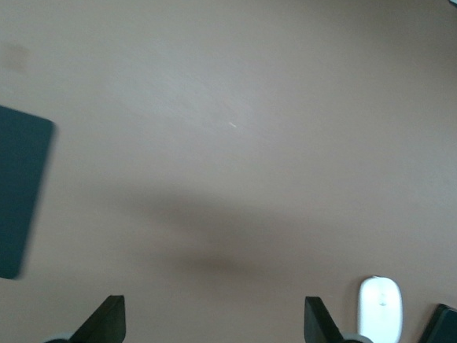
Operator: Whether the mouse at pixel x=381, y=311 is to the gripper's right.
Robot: yes
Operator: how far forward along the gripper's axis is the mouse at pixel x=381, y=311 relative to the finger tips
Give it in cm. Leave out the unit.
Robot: 24.5
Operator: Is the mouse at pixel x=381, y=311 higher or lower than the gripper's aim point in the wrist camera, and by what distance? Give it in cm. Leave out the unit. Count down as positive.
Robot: 13.1
